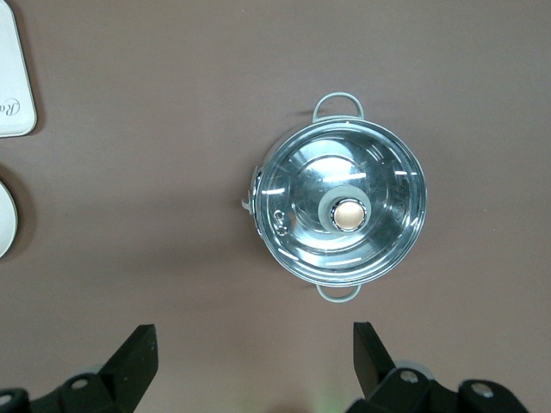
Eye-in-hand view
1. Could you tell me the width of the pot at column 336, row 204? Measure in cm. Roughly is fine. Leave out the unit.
24
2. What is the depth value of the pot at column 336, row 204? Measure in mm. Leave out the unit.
419
